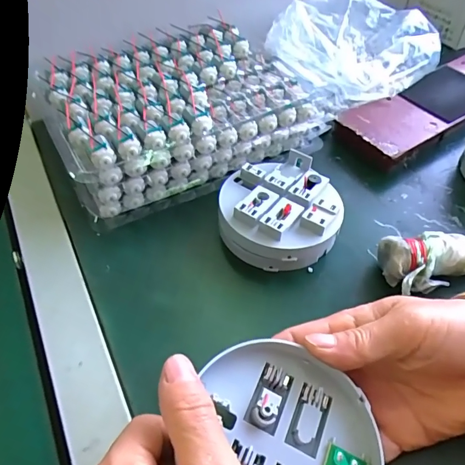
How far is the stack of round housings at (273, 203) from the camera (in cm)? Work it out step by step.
Endpoints: (218, 210), (343, 210)
Actual size ~ 10.9 cm
Size in the image = 343 - 218 = 125 px
Focal length ~ 400 px
Depth = focal length * actual size / size in the image = 400 * 10.9 / 125 = 34.9 cm
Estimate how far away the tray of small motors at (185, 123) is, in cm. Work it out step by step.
Endpoints: (82, 205), (331, 112)
Actual size ~ 28.1 cm
Size in the image = sqrt((331 - 82)**2 + (205 - 112)**2) = 266 px
Depth = focal length * actual size / size in the image = 400 * 28.1 / 266 = 42.3 cm
